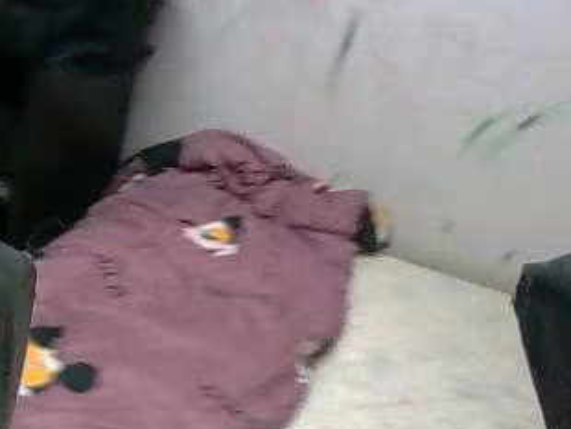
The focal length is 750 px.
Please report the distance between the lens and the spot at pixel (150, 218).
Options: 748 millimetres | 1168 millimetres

1168 millimetres

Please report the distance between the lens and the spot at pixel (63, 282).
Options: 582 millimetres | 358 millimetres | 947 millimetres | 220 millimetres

947 millimetres

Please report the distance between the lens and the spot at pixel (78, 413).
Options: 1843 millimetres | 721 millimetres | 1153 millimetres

721 millimetres

